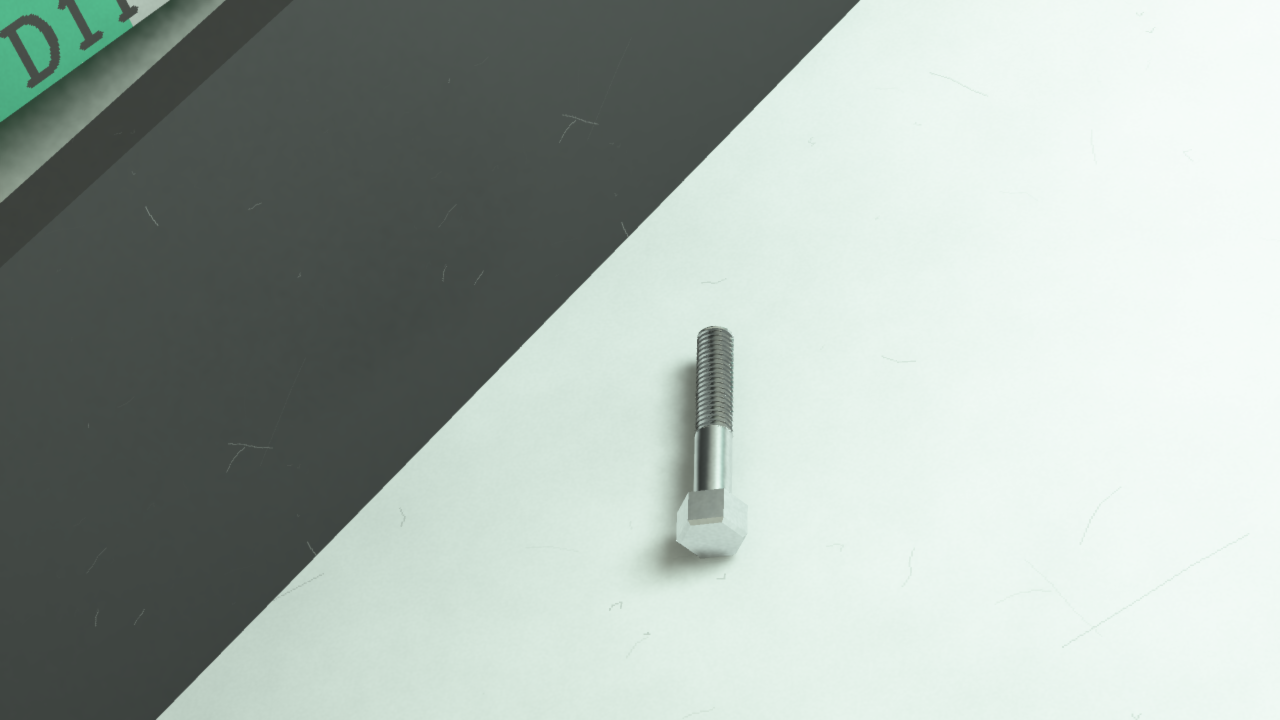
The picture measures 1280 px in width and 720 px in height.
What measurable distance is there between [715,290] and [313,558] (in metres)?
0.104

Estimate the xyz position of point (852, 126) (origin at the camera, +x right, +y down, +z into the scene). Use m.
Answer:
(0.047, -0.052, 0.694)

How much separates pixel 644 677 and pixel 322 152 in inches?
4.69

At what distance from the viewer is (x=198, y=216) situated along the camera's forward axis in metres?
0.579

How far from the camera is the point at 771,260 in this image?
2.208 ft

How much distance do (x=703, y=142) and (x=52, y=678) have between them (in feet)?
0.632

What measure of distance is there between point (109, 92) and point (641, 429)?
13.2 centimetres

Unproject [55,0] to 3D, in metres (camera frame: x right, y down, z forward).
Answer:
(-0.114, -0.070, 0.612)

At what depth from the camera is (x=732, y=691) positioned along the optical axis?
1.974 feet

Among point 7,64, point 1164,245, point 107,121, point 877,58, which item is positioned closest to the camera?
point 107,121

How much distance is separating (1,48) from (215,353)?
7.3 cm

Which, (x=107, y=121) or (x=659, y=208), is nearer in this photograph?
(x=107, y=121)

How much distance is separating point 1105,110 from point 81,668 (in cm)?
25.0

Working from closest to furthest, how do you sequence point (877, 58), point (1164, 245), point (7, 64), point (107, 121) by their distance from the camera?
point (107, 121) < point (7, 64) < point (1164, 245) < point (877, 58)

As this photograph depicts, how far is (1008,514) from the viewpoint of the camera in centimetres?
61.5

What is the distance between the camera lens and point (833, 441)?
0.637m

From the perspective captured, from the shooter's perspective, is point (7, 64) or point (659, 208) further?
point (659, 208)

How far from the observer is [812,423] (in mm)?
641

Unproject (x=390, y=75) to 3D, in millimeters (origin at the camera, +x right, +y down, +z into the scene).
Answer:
(-48, -55, 605)

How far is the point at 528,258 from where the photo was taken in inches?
26.05

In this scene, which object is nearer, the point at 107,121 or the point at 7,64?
the point at 107,121

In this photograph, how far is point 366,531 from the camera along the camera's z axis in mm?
648

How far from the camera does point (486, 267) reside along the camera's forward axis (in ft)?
2.138
